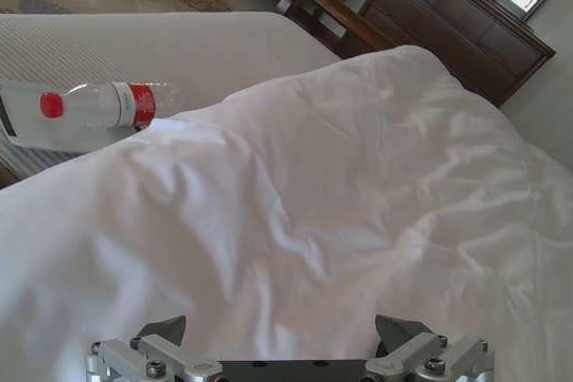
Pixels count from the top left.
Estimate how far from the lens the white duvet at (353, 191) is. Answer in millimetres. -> 499 mm
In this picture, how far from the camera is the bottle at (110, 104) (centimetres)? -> 57.6 cm
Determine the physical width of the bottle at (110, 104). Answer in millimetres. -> 61 mm
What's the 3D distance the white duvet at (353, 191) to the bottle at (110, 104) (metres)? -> 0.352 m
